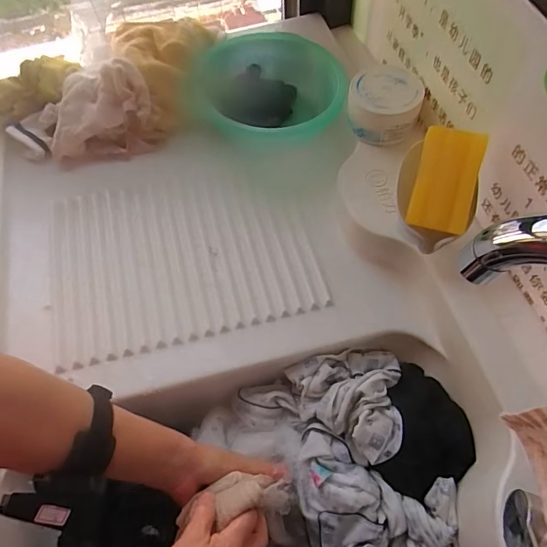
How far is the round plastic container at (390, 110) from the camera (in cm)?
58.5
